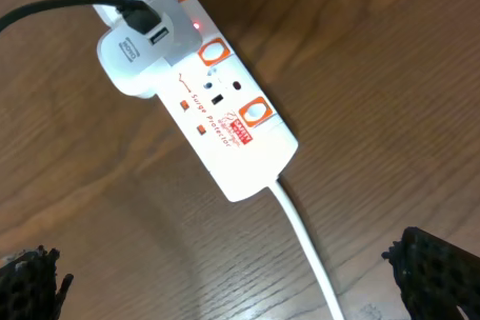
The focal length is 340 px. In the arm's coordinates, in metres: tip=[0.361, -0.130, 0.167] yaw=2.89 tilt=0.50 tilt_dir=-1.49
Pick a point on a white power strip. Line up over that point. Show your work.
White power strip: at (179, 63)
Where the gripper would land: (253, 197)
Offset right in the picture ≈ -0.047 m
Offset up in the picture ≈ 0.095 m
Picture right, in the arm's axes = (cos(yaw), sin(yaw)) = (cos(2.89), sin(2.89)) = (-0.969, 0.249)
Picture up, in the arm's axes = (-sin(yaw), cos(yaw)) = (-0.249, -0.969)
Move = offset right × picture right + offset up × picture up = -0.047 × (-0.969, 0.249) + 0.095 × (-0.249, -0.969) = (0.022, -0.104) m
Goal = tip + move = (0.361, -0.130) + (0.022, -0.104) = (0.383, -0.234) m
Length of the move = √(0.022² + (-0.104)²) = 0.106 m
Lined up before moving (within 0.02 m)? 0.106 ≥ 0.02, so no
